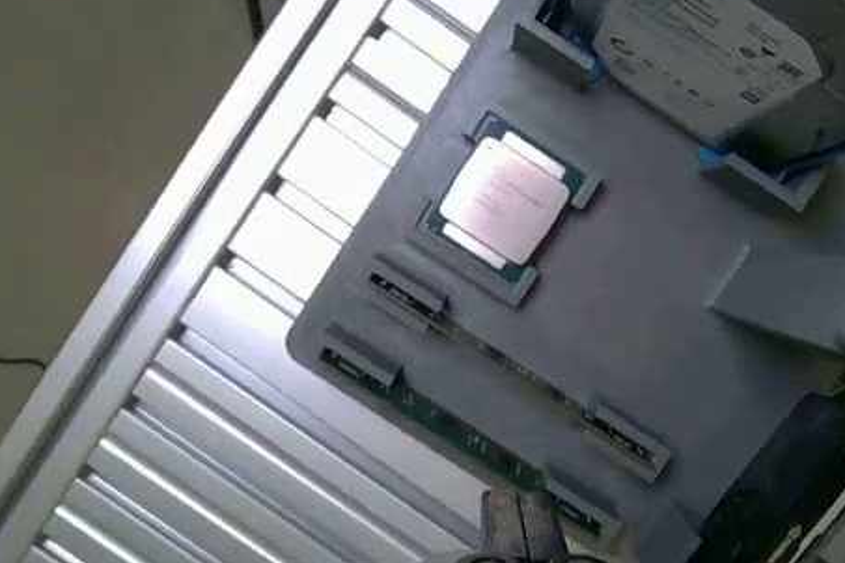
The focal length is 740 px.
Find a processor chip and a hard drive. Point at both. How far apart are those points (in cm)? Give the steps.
Processor chip: pixel (504, 196), depth ≈ 29.5 cm
Hard drive: pixel (789, 23), depth ≈ 18.1 cm
Offset across the image ≈ 6.9 cm
Depth offset = 29.5 - 18.1 = 11.4 cm
Distance = √(offset across the image² + depth offset²) = √(6.9² + 11.4²) = 13.3 cm
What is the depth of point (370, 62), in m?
0.315
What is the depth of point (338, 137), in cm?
31.8
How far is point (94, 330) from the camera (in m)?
0.327
